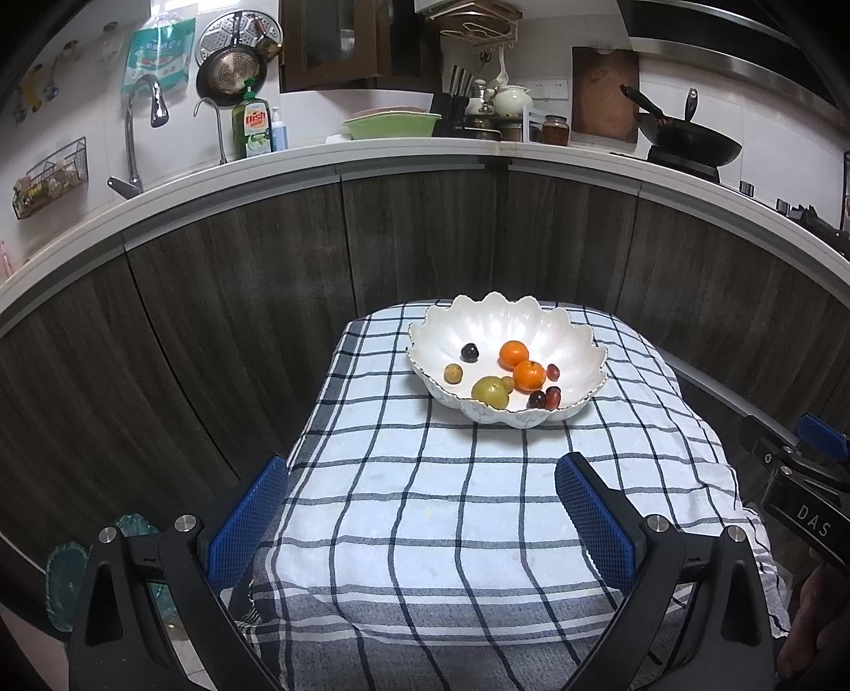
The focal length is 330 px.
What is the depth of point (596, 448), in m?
0.356
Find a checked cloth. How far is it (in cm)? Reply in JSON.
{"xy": [420, 555], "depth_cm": 26.9}
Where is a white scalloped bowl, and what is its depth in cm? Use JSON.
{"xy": [488, 322], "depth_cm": 54.1}
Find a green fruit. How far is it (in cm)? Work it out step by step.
Pixel: (488, 389)
Opposite edges: (475, 383), (508, 398)
Size in the image = √((508 − 475)² + (398 − 383)²) = 36 px
Real size ≈ 4.5 cm
Depth = focal length × real size / size in the image = 330 × 4.5 / 36 = 41.2 cm
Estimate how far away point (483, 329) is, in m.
0.538
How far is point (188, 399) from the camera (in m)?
0.505
